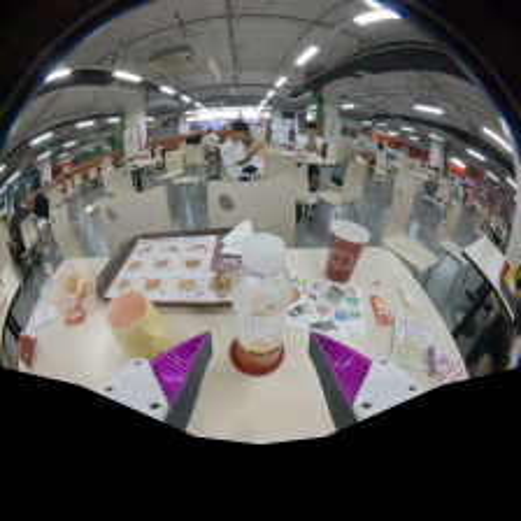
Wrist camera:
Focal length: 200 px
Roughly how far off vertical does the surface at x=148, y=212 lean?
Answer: About 13 deg.
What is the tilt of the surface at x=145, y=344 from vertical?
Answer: About 5 deg.
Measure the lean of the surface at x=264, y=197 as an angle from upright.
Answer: About 15 deg.
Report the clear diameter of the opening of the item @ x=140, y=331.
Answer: About 7.6 cm.
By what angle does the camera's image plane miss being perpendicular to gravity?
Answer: About 53 deg.
